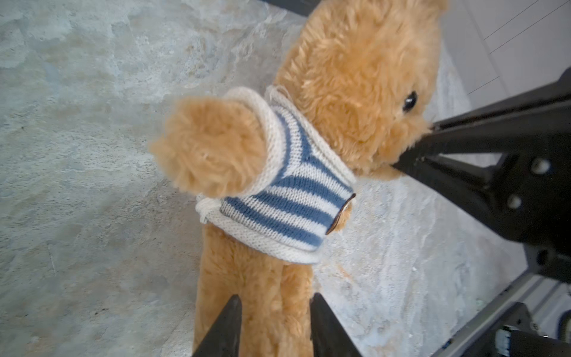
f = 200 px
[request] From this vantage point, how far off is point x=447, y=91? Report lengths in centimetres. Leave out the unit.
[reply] 46.7
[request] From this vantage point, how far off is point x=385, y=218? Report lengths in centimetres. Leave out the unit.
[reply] 30.3
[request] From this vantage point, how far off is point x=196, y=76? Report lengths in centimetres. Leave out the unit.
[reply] 24.2
